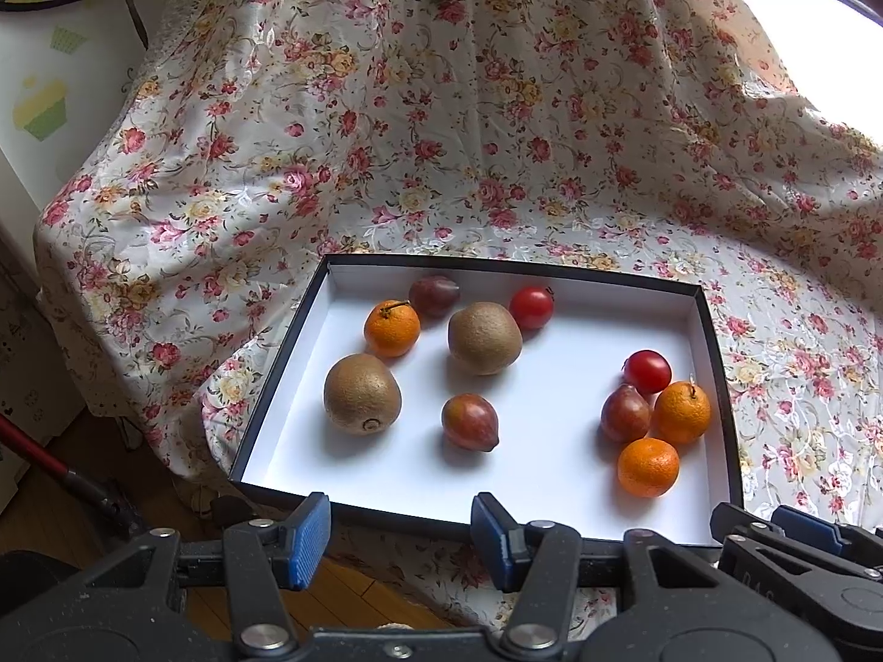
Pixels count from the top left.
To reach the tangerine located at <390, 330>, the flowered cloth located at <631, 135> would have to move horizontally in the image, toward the left.
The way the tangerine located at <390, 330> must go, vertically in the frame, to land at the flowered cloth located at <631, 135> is up.
